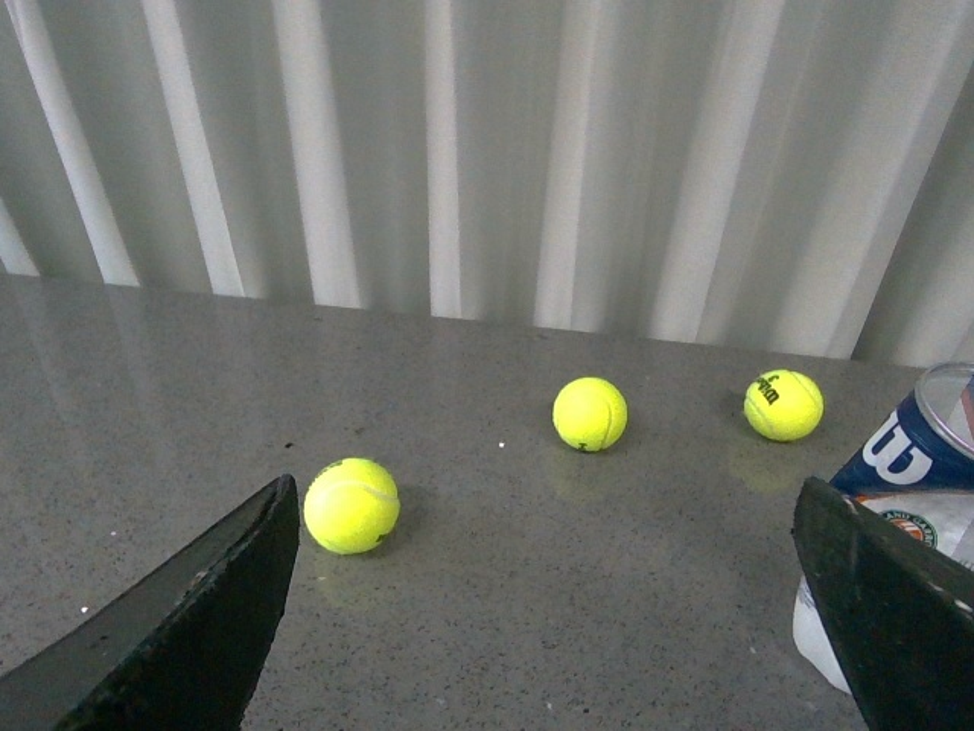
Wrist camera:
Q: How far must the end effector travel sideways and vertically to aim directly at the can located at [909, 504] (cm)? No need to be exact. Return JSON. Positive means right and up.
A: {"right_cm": 21, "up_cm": -14}
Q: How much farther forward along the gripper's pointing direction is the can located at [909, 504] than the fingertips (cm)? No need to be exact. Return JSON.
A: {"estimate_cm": 16}
